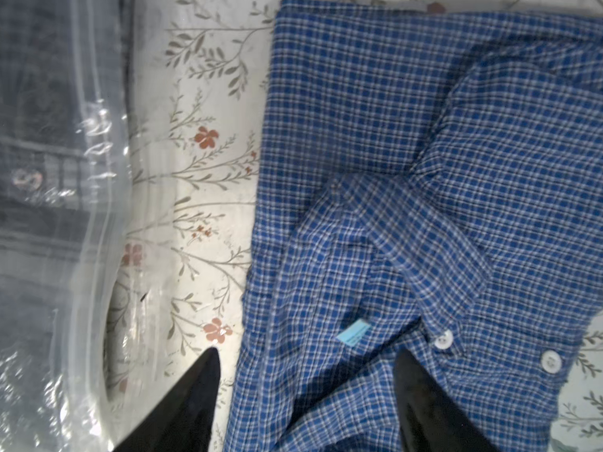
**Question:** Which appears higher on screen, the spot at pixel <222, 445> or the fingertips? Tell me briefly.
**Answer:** The fingertips are higher in the photo.

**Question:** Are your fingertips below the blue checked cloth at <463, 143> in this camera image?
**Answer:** Yes.

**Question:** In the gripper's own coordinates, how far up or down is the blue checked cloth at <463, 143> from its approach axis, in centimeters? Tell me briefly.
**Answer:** Move 5.3 centimeters up.

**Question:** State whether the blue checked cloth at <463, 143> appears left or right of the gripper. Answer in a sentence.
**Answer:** In this image, the blue checked cloth at <463, 143> sits on the gripper's right.

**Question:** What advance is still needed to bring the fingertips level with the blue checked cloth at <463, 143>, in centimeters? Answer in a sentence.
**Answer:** The blue checked cloth at <463, 143> lies ahead of the gripper tips, along the gripper axis, by 9.0 centimeters.

